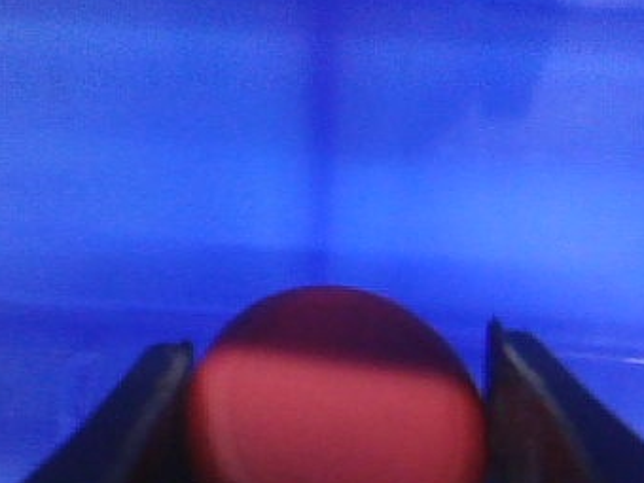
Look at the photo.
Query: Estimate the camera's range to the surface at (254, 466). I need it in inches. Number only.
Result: 3.5
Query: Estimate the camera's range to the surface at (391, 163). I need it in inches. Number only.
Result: 4.7
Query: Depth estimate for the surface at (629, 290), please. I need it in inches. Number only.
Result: 6.5
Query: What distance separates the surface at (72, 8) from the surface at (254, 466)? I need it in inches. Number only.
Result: 1.8
